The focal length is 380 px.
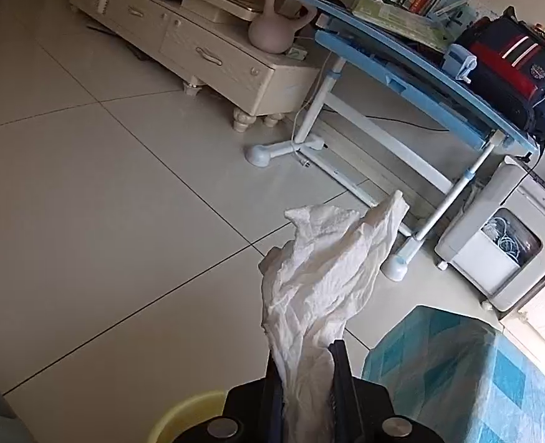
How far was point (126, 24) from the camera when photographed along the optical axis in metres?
1.566

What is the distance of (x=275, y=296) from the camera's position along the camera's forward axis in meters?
0.110

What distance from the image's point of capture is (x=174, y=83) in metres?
1.530

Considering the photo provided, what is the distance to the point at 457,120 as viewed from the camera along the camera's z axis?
861 mm

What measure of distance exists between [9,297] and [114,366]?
257mm

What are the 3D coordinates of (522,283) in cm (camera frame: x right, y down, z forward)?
(83.9, 19.5, 108.9)

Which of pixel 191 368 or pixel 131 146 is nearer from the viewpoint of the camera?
pixel 191 368

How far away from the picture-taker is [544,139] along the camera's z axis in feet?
2.854

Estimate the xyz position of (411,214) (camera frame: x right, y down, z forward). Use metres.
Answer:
(0.547, -0.032, 1.459)

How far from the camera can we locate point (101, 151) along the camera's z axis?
103.2cm

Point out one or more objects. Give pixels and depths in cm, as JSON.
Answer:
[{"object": "crumpled white tissue", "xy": [329, 281], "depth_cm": 11.6}]

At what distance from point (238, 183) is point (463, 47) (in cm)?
74.6

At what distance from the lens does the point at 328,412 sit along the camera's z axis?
8.9cm

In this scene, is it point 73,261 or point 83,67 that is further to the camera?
point 83,67

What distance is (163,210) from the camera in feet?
3.141

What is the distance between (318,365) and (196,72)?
1.484m

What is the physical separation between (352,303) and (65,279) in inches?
28.93

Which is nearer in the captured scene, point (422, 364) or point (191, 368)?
point (422, 364)
